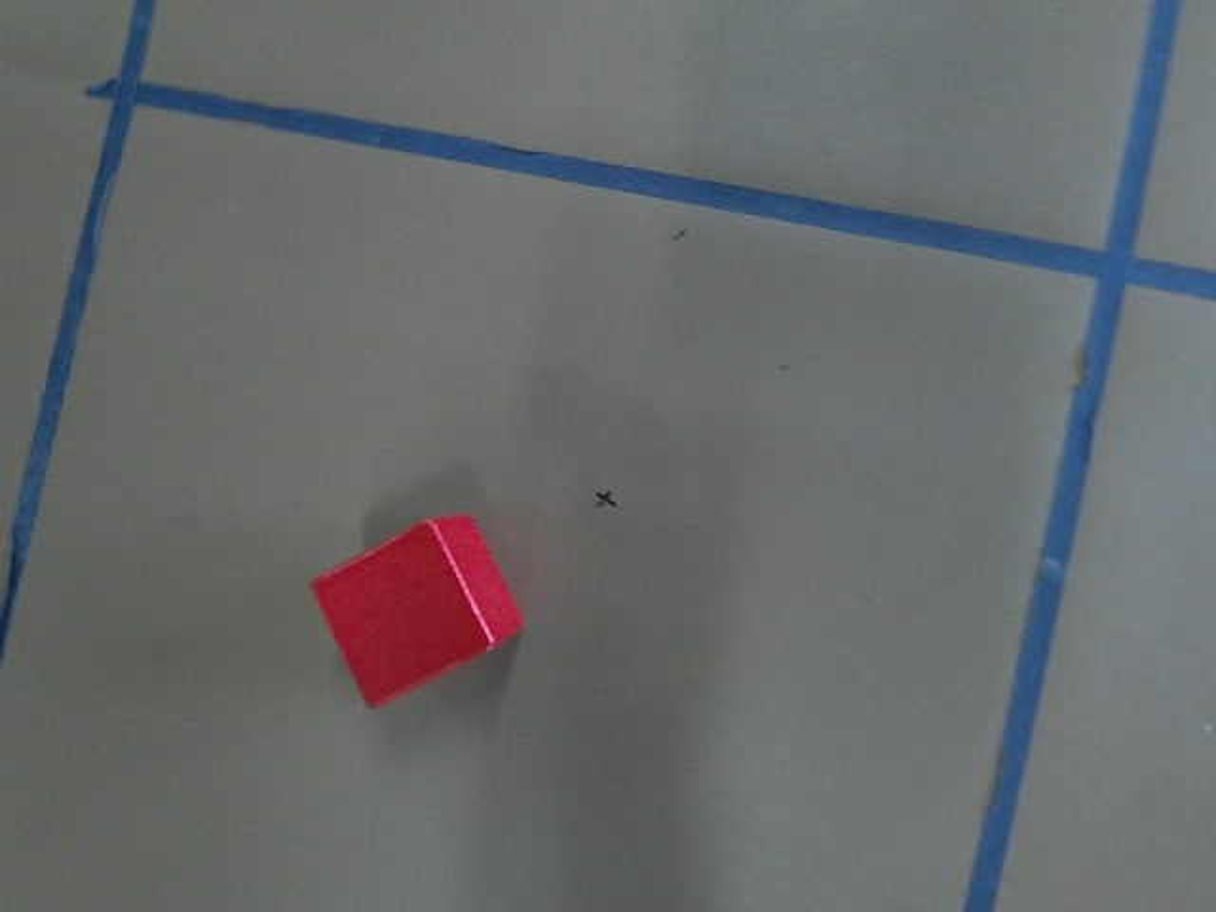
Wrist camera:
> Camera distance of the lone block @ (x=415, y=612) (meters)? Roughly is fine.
0.30 m
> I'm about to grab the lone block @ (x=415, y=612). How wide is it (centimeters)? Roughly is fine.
7 cm
